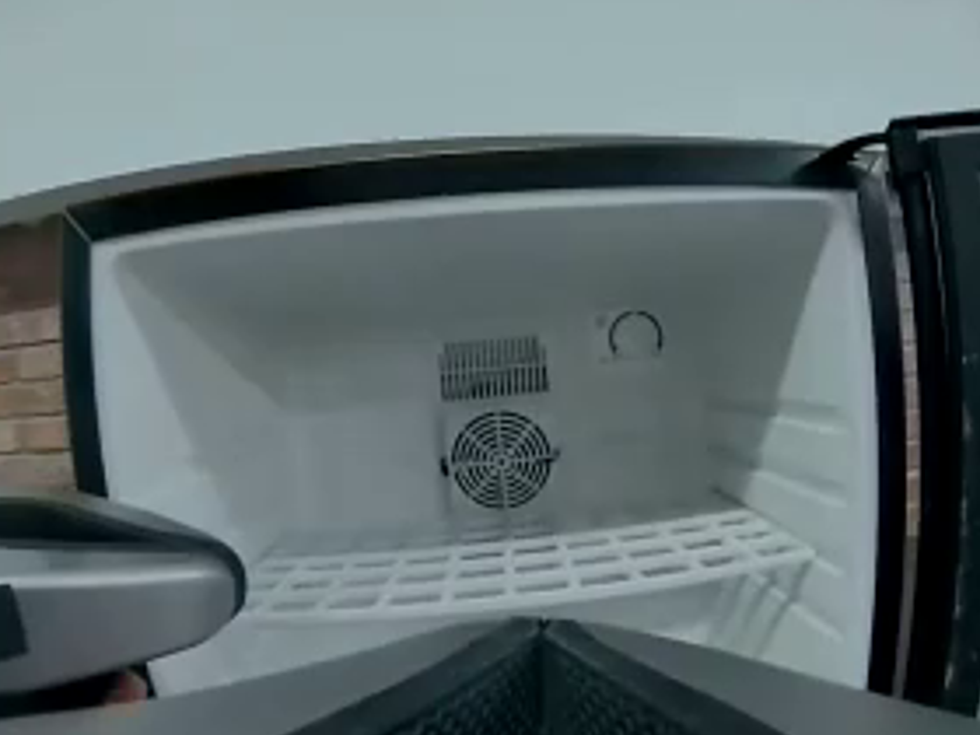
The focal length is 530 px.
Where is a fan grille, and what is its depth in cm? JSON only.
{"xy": [502, 456], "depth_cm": 42.9}
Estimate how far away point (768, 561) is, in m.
0.285
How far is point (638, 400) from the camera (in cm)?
44.8
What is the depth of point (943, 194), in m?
0.193
